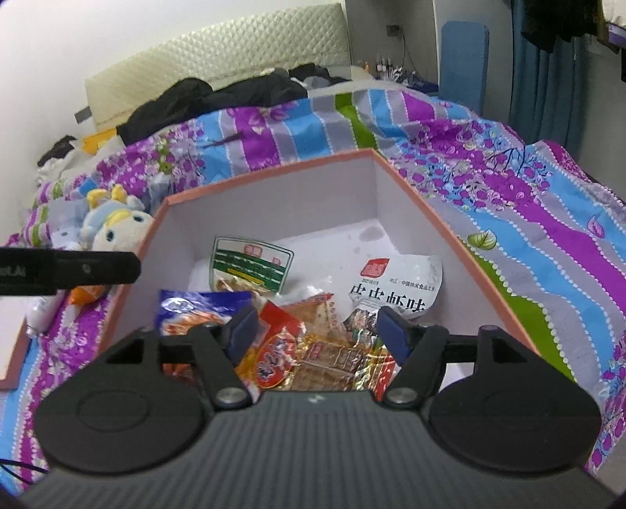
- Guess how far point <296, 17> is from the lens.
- 1.433m
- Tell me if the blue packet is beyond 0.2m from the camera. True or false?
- true
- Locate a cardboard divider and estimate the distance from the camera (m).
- This image doesn't seem to have a cardboard divider in it.
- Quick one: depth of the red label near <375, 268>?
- 0.310m
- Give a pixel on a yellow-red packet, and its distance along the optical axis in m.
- <281, 352>, 0.250m
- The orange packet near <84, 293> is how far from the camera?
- 0.358m
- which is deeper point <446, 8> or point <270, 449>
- point <446, 8>
